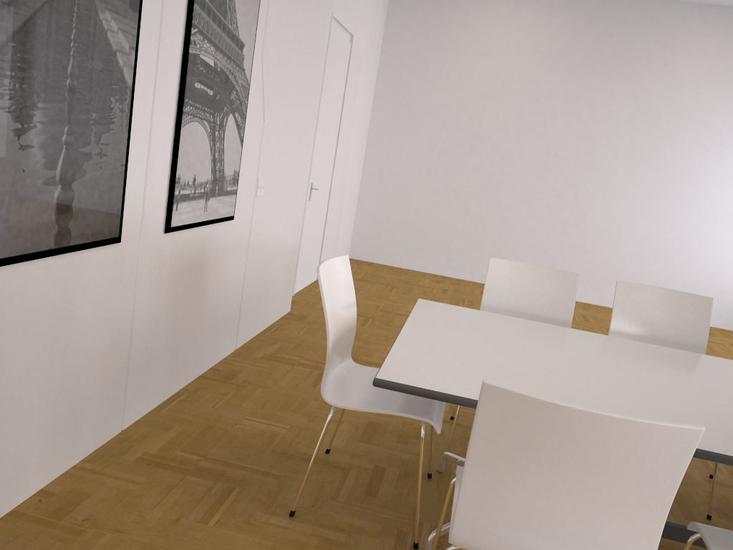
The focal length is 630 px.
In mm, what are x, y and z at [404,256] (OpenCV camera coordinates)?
(471, -62, 7947)

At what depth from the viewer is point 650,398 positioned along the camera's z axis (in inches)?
83.9

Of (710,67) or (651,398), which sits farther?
(710,67)

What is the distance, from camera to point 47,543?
2.04 metres

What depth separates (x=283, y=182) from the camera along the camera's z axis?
4.41 metres

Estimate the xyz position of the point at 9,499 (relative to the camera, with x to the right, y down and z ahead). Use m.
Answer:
(-1.21, 0.81, 2.15)

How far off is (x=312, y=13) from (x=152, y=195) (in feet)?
7.34

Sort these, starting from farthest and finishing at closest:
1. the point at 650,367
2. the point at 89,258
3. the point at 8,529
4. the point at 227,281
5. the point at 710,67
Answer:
the point at 710,67 → the point at 227,281 → the point at 650,367 → the point at 89,258 → the point at 8,529

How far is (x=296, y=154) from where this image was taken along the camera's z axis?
4.58m

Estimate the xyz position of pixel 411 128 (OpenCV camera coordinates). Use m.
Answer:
(0.54, -1.62, 7.70)

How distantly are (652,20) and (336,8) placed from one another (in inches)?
150

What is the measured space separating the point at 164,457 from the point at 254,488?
1.40 ft

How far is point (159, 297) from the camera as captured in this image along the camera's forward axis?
293 cm

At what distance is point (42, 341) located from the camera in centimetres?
217

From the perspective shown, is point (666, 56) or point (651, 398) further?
point (666, 56)

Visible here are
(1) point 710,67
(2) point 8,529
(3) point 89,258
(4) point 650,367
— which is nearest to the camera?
(2) point 8,529

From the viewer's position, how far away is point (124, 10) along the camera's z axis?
7.36 ft

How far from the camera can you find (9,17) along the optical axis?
5.72 feet

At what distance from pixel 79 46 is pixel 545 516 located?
1945mm

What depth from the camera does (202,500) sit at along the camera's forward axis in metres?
2.40

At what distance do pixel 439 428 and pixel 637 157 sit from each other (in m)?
6.02

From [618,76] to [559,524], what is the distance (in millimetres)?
6748

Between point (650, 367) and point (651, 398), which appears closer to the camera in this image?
point (651, 398)
